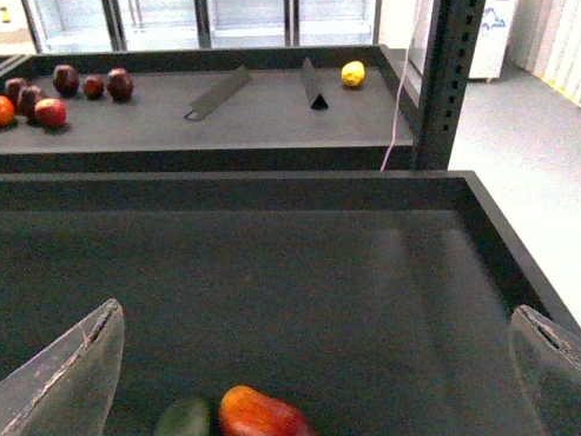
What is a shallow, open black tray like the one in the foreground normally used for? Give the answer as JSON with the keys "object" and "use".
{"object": "tray", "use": "holding or carrying items"}
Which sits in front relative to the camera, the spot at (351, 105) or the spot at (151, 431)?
the spot at (151, 431)
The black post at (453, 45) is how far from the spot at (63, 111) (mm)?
936 mm
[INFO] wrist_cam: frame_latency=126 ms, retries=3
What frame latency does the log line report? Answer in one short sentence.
The frame latency is 126 ms.
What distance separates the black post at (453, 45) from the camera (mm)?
719 mm
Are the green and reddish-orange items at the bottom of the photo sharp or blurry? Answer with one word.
Blurry
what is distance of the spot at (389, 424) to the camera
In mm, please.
506 mm
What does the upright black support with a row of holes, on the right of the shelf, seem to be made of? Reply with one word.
Metal
